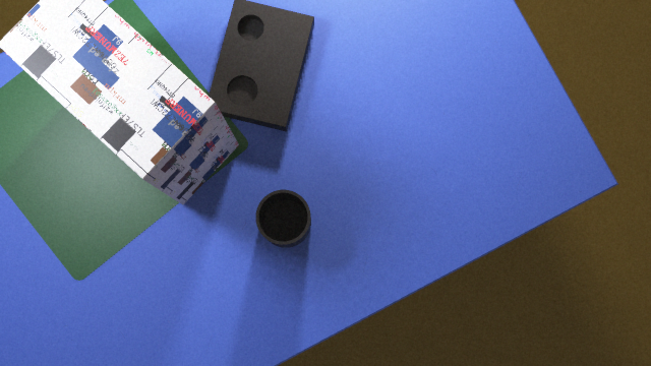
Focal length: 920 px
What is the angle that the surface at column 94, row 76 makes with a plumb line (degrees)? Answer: 90°.
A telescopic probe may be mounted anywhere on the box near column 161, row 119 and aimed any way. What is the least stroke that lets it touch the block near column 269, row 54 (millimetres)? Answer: 4mm.
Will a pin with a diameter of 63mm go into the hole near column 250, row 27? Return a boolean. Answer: False
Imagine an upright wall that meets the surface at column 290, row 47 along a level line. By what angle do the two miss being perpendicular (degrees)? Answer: 0°.
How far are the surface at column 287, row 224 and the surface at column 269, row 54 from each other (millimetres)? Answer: 210mm.
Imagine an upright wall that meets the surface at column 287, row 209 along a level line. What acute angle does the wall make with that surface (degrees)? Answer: 90°.
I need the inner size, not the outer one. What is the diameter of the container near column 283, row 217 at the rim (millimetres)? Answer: 56mm.
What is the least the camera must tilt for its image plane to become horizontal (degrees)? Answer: 7°.
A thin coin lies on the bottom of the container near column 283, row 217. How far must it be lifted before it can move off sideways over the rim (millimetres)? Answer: 78mm.
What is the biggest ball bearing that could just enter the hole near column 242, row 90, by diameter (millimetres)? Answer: 38mm.
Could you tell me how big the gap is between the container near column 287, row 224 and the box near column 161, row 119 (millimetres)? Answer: 77mm.
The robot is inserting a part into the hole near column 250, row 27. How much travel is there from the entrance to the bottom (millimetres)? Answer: 18mm.
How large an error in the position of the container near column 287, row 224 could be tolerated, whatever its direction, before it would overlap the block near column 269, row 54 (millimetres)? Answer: 82mm.
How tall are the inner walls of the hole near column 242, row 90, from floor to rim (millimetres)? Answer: 12mm.
